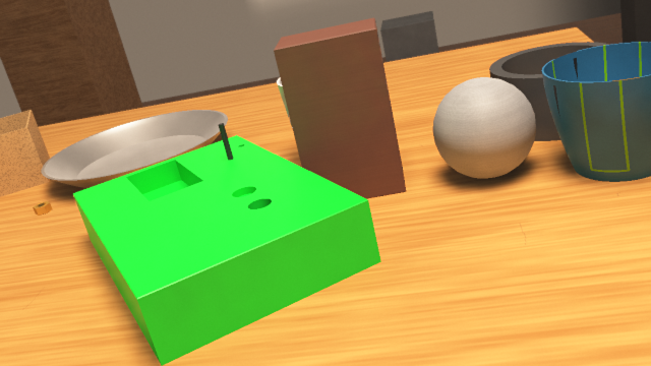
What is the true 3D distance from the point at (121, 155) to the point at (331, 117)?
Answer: 13 inches
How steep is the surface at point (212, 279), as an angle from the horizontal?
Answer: 90 degrees
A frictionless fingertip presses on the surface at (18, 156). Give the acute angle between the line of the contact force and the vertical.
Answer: 90 degrees
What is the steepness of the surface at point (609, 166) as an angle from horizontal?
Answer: 73 degrees
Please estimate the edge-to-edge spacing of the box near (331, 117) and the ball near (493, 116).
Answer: 1 inch
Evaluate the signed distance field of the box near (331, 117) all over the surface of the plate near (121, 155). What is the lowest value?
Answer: 5 inches
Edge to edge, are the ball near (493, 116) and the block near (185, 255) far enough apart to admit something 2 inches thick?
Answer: Yep
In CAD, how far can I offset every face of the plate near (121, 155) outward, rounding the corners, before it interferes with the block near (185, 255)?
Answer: 2 inches
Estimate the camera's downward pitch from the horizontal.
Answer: 21 degrees
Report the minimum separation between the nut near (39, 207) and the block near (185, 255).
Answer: 4 inches
